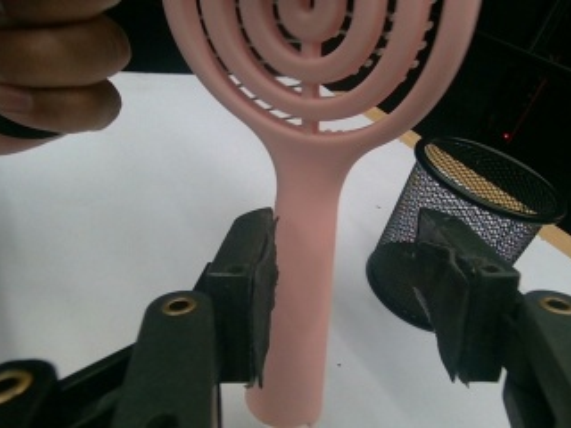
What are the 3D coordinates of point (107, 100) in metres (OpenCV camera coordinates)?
(-0.064, -0.041, 0.144)

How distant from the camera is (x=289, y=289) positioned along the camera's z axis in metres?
0.11

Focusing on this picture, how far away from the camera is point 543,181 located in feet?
0.73

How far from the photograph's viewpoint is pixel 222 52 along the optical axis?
0.11 m

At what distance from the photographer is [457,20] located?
0.279 ft

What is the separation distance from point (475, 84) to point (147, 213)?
61.30 inches

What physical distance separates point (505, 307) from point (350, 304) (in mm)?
182

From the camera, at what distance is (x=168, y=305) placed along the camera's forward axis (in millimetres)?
66

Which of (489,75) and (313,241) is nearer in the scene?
(313,241)

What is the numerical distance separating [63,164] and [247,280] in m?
0.28

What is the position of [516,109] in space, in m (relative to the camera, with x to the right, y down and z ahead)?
(1.067, -0.482, 1.709)

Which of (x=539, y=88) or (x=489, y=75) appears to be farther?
(x=539, y=88)

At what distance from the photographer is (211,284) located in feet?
0.23

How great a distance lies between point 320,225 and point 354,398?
0.13 m

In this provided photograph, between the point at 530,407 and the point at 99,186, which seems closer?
the point at 530,407

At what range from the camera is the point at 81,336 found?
0.19 metres

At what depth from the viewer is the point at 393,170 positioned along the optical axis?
1.378ft

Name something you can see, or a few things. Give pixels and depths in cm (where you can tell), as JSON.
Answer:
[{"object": "handle", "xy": [302, 268], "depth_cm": 11.2}, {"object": "mesh cup", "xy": [471, 209]}]
